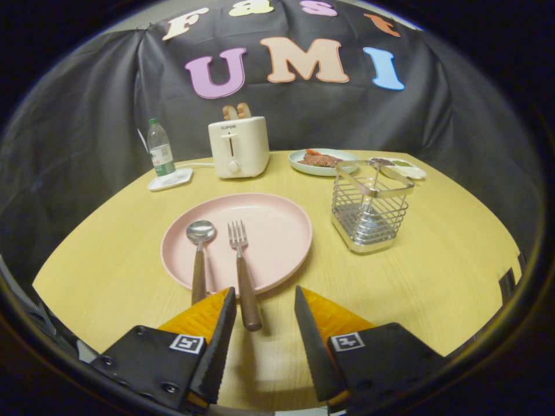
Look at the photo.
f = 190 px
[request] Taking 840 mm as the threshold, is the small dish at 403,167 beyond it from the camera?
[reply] No
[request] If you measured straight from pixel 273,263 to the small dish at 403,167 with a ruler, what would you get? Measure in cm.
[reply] 50.4 cm
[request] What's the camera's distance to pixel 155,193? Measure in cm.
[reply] 46.6 cm
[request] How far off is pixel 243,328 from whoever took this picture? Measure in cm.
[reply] 14.6 cm
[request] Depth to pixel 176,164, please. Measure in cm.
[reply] 73.9 cm
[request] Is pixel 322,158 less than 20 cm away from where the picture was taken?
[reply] No
